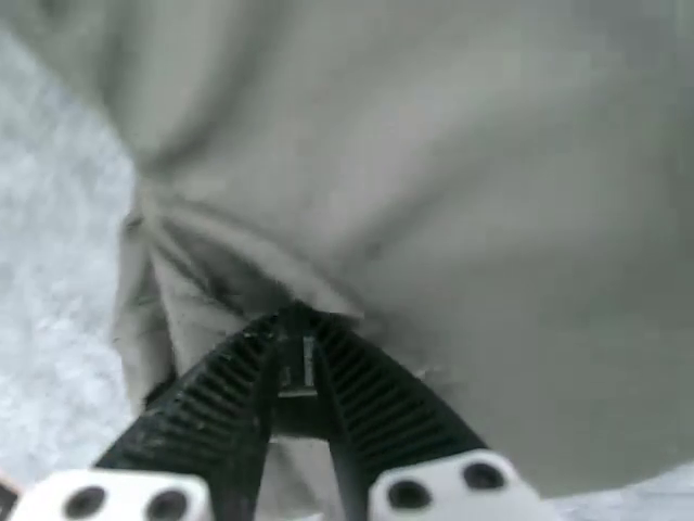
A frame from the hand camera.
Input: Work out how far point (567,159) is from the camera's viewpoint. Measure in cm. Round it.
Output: 11 centimeters
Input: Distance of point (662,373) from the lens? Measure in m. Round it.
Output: 0.13 meters
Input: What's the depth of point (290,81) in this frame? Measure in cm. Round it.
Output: 10 centimeters
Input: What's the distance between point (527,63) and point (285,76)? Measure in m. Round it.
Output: 0.05 meters
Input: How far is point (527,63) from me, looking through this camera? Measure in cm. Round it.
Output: 10 centimeters
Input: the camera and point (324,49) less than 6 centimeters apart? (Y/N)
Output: N
